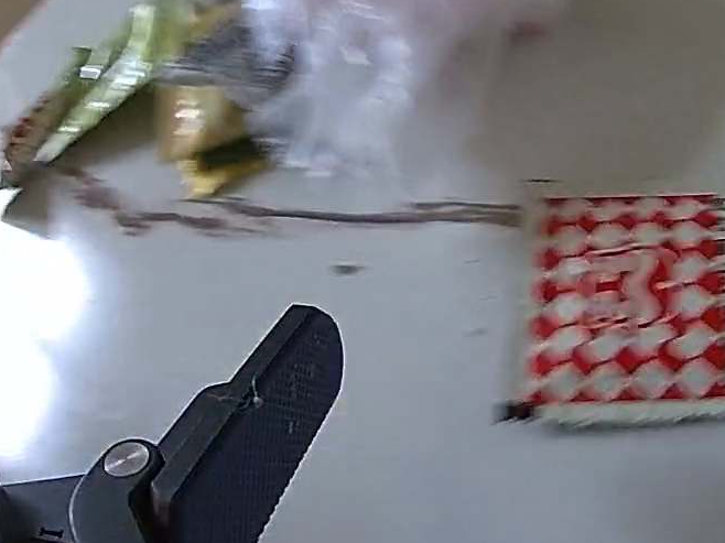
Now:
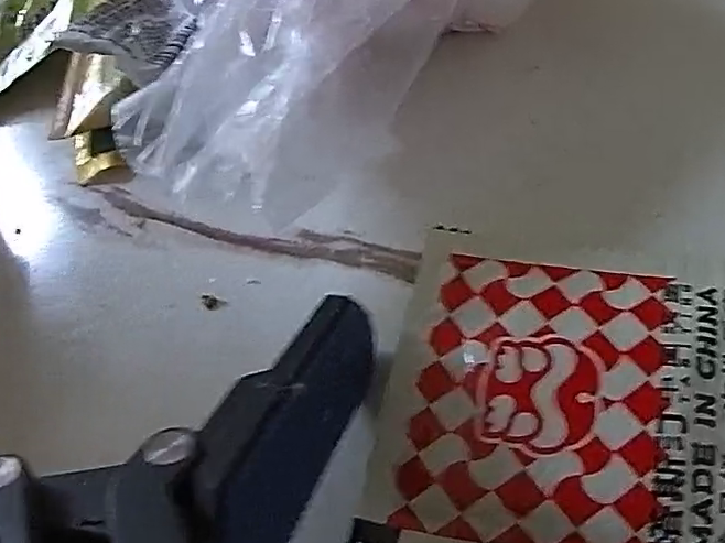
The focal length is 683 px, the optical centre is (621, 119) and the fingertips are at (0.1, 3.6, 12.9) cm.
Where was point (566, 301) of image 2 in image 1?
[639, 219]
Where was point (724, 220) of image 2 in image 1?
out of view
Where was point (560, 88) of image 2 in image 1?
[605, 66]
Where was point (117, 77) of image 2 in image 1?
[220, 102]
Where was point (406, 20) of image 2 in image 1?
[484, 25]
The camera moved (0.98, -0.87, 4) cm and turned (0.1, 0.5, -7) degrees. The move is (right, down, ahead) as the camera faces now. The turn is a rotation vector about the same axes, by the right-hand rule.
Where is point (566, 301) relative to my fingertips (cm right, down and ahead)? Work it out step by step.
In image 1: (639, 219)
Lens distortion: small
Corrected for the turn = (639, 219) rotated by (-0.1, -0.5, 7) degrees = (621, 221)
Shift in y = 221 - 301 = -80 px
Pixels from centre = 221 - 119 = 102 px
Depth = (focal length * move down - pixels from centre * move ahead) / shift = (683 * (-0.87) - 102 * 4) / (-80) = (-594.21 - 408) / (-80) = -1002.21 / (-80) = 12.5 cm
Right of the camera = (x - centre x) * depth / focal length = (566 - 621) * 12.5 / 683 = -1.0 cm
Down from the camera = (y - centre y) * depth / focal length = (301 - 119) * 12.5 / 683 = 3.3 cm
From the fingertips = (right, down, depth) - fingertips = (-1.0, 3.3, 12.5) - (0.1, 3.6, 12.9) = (-1.1, -0.3, -0.4) cm
Would the fingertips close on that exact spot? yes
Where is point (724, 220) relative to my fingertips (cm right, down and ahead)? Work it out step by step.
In image 1: out of view, so can't triangulate
Depth: about 13.7 cm
Right of the camera = (x - centre x) * depth / focal length = (724 - 621) * 13.7 / 683 = 2.1 cm
Down from the camera = (y - centre y) * depth / focal length = (220 - 119) * 13.7 / 683 = 2.0 cm
From the fingertips = (right, down, depth) - fingertips = (2.1, 2.0, 13.7) - (0.1, 3.6, 12.9) = (2.0, -1.6, 0.8) cm
Would the fingertips close on that exact spot? maybe
